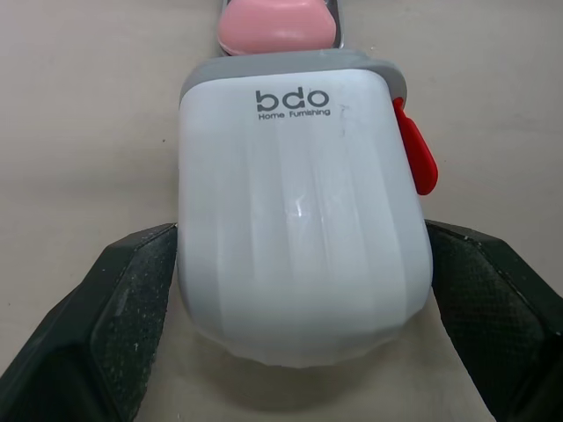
If I tell someone to run a cable straight from the camera to one object, which needs more cable, the white lid at (299,220) or the pink soap at (277,24)?
Answer: the pink soap
If a spotlight sweeping sideways lit the small red clasp at (416,153) first and then the white lid at (299,220), which way was it moving, right or left?
Answer: left
Which way does the pink soap at (277,24) slide in the picture if it's pulled toward the small red clasp at (416,153), right or left?
Answer: right
Pulled directly away from the camera, would the white lid at (299,220) lead the way ahead of the pink soap at (277,24)?
Answer: no
